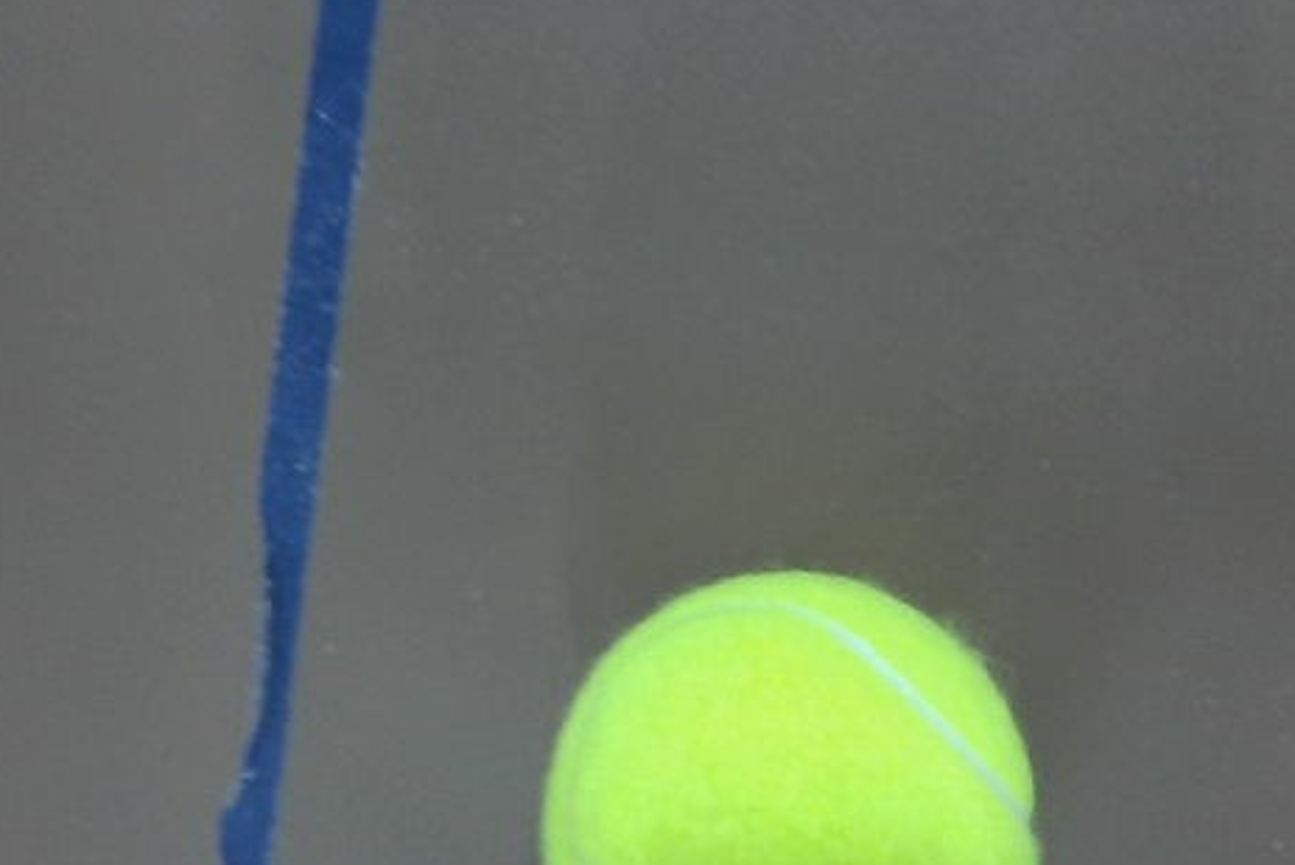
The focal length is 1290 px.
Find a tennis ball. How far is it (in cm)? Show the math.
Pixel: (790, 802)
Endpoints: (549, 781), (1030, 781)
Apparent size = 1030 - 549 = 481 px
Physical size: about 6.7 cm
Distance = focal length * physical size / apparent size = 1290 * 6.7 / 481 = 18.0 cm
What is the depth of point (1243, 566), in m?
0.204
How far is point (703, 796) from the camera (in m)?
0.167
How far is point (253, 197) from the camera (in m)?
0.202
